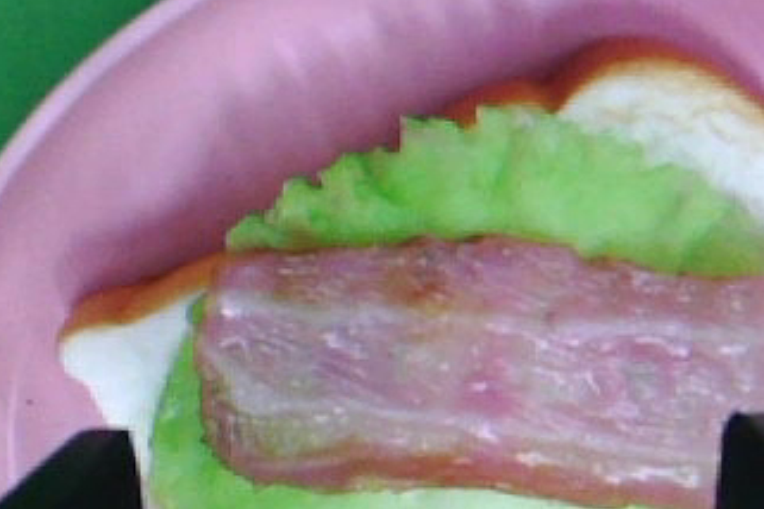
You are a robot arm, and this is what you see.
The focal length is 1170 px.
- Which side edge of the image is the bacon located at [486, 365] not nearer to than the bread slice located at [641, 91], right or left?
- right
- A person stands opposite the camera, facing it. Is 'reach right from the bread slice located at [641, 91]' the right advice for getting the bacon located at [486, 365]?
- yes
